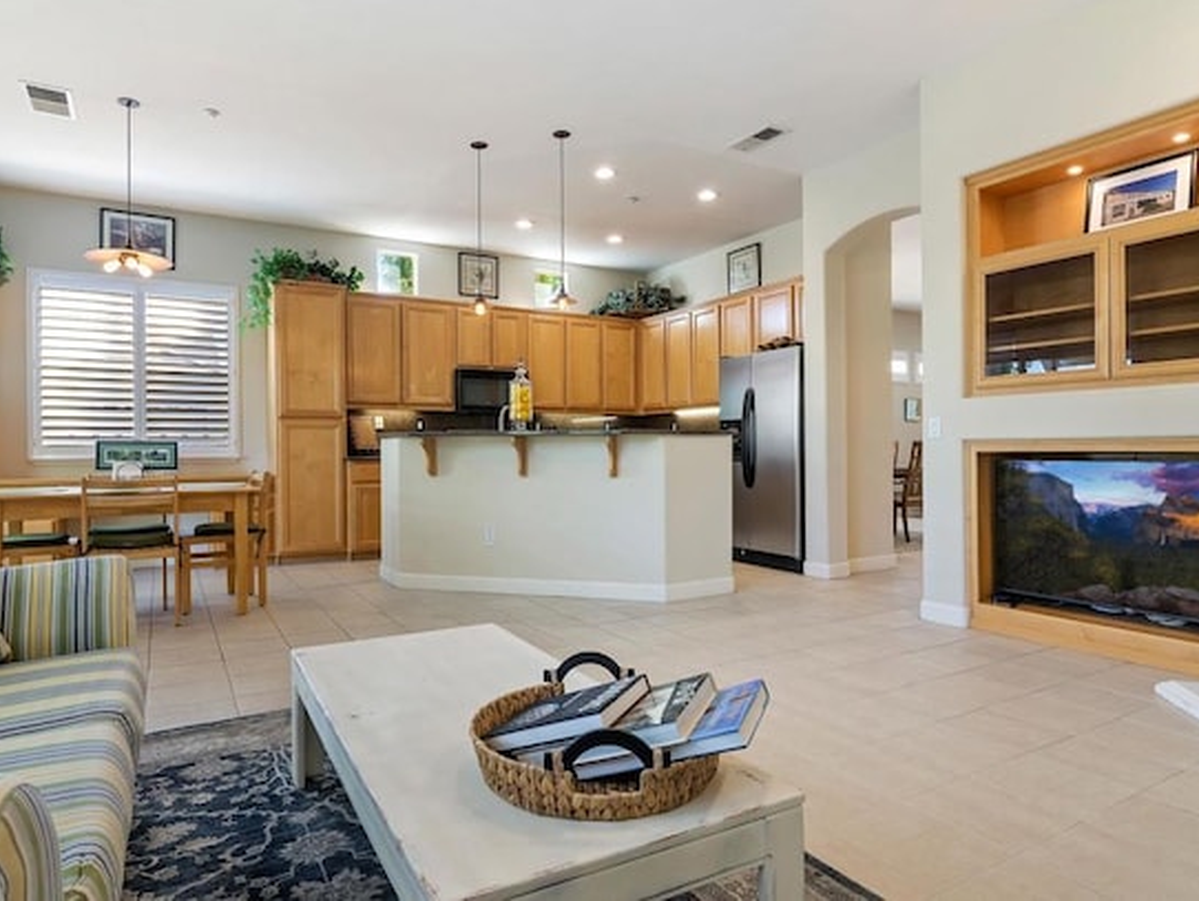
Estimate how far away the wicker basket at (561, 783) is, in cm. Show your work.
Endpoints: (477, 710), (684, 806)
Physical size ~ 34.0 cm
Size in pixels = sqrt((684 - 477)**2 + (806 - 710)**2) = 228 px
Focal length ~ 710 px
Distance from the camera = focal length * physical size / size in pixels = 710 * 34.0 / 228 = 105.9 cm
